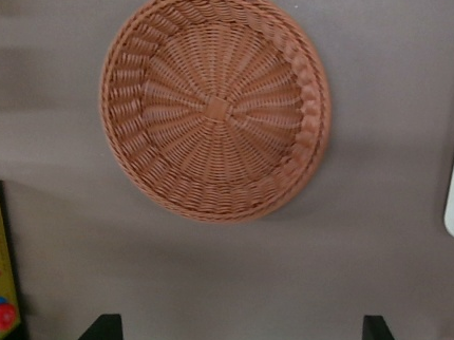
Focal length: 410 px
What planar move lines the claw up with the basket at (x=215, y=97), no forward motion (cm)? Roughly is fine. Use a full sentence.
The end effector points straight at the basket after shifting 6 cm left and 11 cm up.
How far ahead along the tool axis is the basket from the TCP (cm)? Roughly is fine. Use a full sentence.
For the fingertips to be even with the basket, the arm must advance 40 cm.
